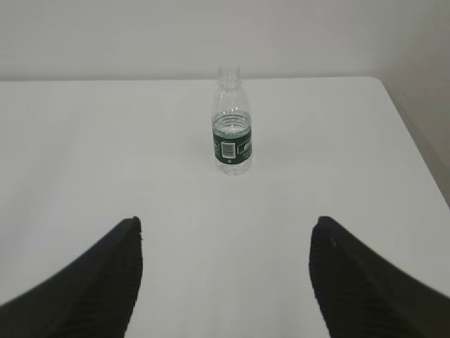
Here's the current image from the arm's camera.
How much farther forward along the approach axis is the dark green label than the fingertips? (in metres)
Still 0.375 m.

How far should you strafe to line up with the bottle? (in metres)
Looks like 0.017 m right.

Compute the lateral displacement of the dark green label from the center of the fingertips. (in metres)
About 0.020 m right, I think.

